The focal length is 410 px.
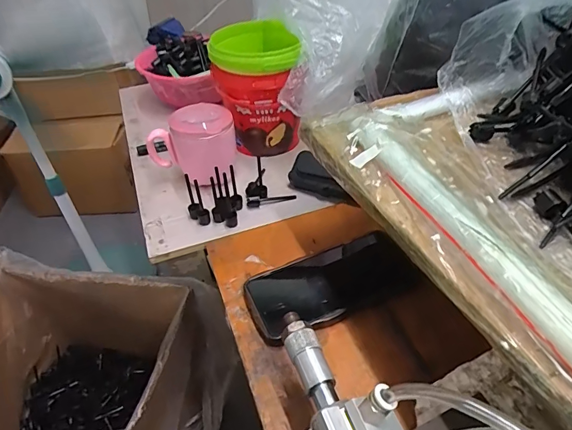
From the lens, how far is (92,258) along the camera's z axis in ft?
4.61

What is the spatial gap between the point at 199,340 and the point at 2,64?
26.19 inches

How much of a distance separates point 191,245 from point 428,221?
29.0 centimetres

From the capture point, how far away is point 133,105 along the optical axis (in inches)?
29.29

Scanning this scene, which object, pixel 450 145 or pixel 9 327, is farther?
pixel 9 327

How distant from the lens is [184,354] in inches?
29.98

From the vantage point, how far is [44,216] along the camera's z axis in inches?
64.82

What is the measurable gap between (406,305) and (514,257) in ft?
0.55

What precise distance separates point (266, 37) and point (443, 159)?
0.37 meters

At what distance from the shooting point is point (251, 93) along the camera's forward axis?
53.4 centimetres

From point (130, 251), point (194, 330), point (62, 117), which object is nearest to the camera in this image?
point (194, 330)

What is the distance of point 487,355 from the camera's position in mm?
299

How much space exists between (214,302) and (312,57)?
0.48m

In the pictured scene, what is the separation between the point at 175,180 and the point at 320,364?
36.5cm

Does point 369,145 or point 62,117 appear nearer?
point 369,145

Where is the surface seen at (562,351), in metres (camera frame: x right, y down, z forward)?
(0.130, 0.064, 0.193)

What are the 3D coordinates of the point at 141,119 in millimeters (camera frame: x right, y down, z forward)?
(-252, -166, 716)

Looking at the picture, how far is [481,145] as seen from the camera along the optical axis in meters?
0.34

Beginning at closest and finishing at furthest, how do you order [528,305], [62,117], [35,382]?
[528,305] → [35,382] → [62,117]

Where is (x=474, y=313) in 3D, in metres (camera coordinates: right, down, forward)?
(0.104, 0.055, 0.227)

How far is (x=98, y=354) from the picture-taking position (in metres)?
1.02

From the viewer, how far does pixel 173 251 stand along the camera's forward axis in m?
0.47

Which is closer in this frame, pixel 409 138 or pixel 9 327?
pixel 409 138
